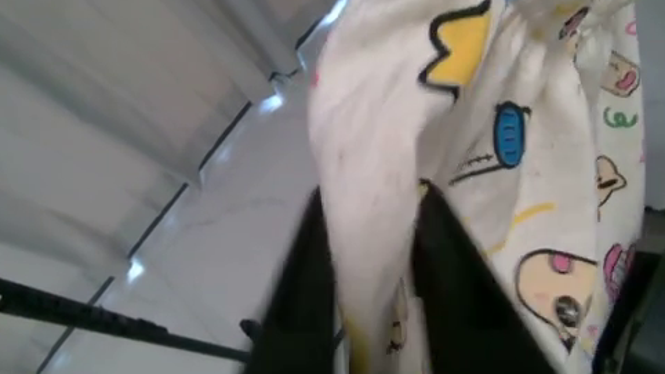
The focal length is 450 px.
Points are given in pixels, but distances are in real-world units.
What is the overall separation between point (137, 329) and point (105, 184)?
0.86 metres

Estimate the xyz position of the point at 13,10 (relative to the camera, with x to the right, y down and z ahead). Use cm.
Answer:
(-76.7, -42.5, 108.3)

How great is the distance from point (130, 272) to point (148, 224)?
0.18m

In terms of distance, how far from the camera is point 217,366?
4.099ft

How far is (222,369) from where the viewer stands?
4.072ft

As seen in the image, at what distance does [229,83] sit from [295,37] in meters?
0.31

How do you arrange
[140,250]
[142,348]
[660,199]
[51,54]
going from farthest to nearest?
1. [140,250]
2. [142,348]
3. [51,54]
4. [660,199]

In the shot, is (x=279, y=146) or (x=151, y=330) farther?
(x=279, y=146)

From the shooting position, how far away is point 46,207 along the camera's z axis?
1.35 meters

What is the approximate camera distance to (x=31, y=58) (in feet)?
3.76

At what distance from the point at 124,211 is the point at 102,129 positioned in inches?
12.77

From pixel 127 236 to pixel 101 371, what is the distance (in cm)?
44.9

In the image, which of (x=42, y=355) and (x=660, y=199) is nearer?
(x=660, y=199)

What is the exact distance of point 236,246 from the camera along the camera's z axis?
1427 mm

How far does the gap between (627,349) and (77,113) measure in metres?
1.39

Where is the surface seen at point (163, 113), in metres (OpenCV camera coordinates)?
(-0.558, -0.241, 1.491)

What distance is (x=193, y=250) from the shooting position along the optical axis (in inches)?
58.92

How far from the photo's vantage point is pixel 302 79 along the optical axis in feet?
5.40

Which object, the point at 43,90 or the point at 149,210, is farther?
the point at 149,210

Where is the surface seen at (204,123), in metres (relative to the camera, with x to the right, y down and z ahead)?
(-0.452, -0.225, 1.604)

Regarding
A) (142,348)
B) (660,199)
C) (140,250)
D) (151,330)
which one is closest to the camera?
(151,330)

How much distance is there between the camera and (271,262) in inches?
52.58

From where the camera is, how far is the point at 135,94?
1402 millimetres
